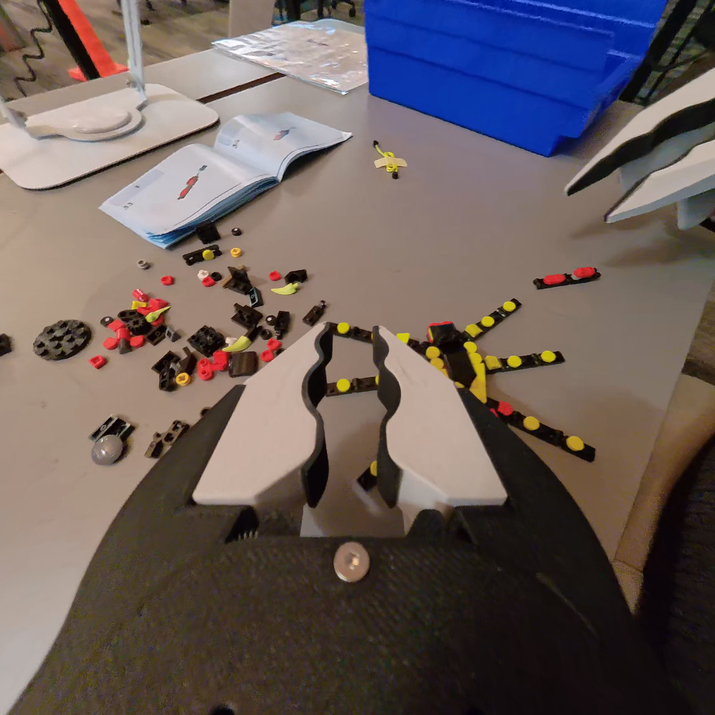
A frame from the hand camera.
- How much further away from here is the point at (184, 80) than the open instruction booklet seen at (232, 170) in centimeters? Just the number.
= 14.5
- The strip seen at (566, 275) nearer to the lens than the foil bag seen at (301, 50)?
= yes
- How far into the scene is the point at (530, 466), counting from the camera in centimeters? Just the number.
= 7.1
